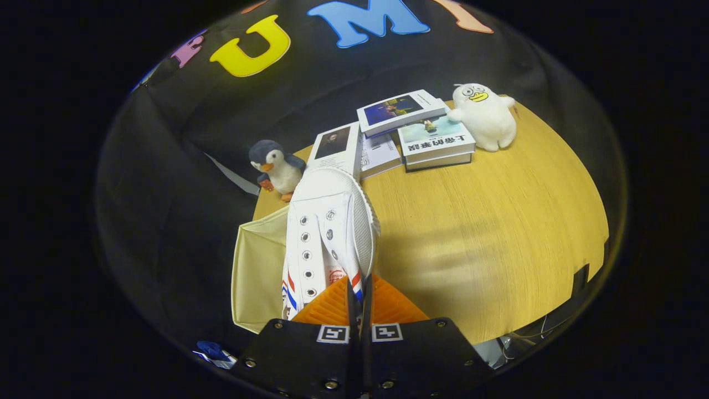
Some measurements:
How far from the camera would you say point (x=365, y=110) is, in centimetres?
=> About 49.6 cm
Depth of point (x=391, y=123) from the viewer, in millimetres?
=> About 417 mm
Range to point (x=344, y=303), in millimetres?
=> About 99 mm
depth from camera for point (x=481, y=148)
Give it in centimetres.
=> About 37.1 cm
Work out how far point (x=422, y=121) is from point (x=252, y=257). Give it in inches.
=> About 22.0 in
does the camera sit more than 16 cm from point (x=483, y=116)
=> Yes
